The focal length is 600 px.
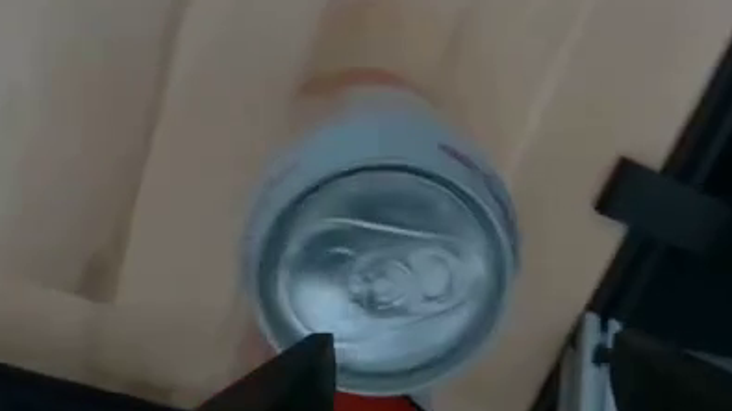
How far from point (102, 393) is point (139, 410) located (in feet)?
0.059

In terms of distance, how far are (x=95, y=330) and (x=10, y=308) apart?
0.034m

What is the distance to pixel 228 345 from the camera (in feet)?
0.880

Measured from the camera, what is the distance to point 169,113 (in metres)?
0.237

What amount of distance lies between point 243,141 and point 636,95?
0.160m

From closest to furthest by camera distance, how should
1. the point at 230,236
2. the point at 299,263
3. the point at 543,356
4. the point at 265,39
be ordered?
1. the point at 299,263
2. the point at 265,39
3. the point at 230,236
4. the point at 543,356

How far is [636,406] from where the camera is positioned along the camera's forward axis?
0.088 meters

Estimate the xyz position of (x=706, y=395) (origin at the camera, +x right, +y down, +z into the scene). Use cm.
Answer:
(4.4, 2.4, 7.2)

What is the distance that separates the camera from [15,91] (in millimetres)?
233

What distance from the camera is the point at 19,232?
249mm

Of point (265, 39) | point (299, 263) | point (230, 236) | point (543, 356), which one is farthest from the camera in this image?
point (543, 356)

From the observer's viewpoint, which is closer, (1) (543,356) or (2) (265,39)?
(2) (265,39)

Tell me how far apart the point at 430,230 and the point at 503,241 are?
0.016 meters

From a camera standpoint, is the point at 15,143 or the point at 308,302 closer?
the point at 308,302

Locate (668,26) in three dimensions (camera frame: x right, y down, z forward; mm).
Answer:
(120, -71, 234)

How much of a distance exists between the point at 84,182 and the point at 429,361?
0.565 ft

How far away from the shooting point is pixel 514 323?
0.892 ft

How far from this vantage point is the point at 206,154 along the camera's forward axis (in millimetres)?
242

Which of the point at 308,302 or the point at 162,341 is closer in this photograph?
the point at 308,302

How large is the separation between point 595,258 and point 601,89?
75 mm

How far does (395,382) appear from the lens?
13.3cm

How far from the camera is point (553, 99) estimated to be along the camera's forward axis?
24.2 cm

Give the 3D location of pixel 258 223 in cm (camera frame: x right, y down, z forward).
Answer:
(-2.1, 0.4, 12.4)
